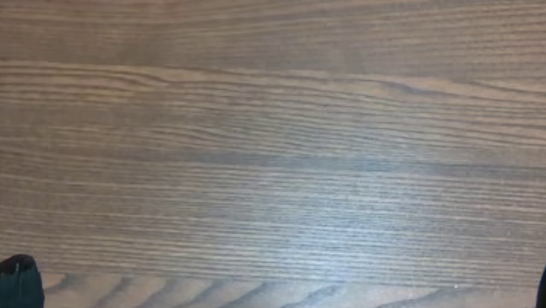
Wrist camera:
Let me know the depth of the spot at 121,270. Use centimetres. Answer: Along the camera's viewing axis, the spot at 121,270 is 33.0 centimetres out.
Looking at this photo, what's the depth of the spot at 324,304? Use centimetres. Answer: From the lens, the spot at 324,304 is about 32.5 centimetres away.
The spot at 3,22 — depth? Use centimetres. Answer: The depth of the spot at 3,22 is 39.1 centimetres.
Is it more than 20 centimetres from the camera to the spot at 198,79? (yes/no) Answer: Yes.
